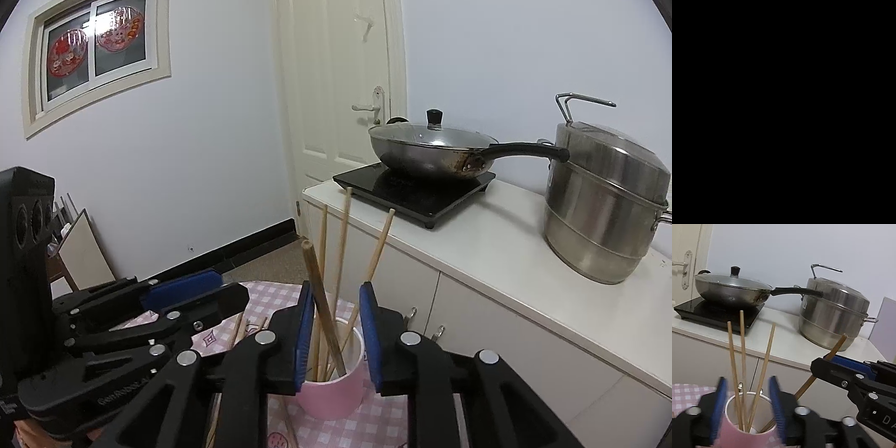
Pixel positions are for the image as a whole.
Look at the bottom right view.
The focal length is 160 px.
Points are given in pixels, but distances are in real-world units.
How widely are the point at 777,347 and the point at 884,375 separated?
0.387 metres

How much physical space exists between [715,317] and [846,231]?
83.3 cm

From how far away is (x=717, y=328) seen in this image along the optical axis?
0.496 metres

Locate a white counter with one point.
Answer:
[775,347]

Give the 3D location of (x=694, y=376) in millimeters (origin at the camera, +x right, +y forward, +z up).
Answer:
(-306, 485, -143)

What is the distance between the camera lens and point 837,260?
2.575 ft

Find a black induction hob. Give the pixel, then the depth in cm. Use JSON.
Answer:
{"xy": [705, 310], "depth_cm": 49.3}

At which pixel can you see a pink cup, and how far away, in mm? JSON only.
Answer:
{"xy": [746, 442], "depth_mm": 179}

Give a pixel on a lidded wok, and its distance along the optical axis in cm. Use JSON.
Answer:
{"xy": [731, 288], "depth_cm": 47.6}

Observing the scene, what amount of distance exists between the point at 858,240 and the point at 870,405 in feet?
3.124

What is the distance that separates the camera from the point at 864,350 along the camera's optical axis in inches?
29.08

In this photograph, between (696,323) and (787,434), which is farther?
(696,323)

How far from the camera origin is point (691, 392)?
0.309 m

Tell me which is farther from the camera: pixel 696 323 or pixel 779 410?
pixel 696 323

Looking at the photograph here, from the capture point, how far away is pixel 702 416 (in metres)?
0.064

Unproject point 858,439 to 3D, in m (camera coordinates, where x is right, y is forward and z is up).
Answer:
(0.039, 0.058, -0.047)

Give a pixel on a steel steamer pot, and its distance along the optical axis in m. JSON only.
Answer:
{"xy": [832, 318], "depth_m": 0.549}

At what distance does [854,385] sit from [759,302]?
0.511 meters

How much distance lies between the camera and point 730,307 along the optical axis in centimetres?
54.8

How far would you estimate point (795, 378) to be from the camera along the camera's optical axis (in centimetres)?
47.4

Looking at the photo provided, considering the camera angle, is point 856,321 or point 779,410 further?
point 856,321

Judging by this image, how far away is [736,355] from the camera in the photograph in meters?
0.449
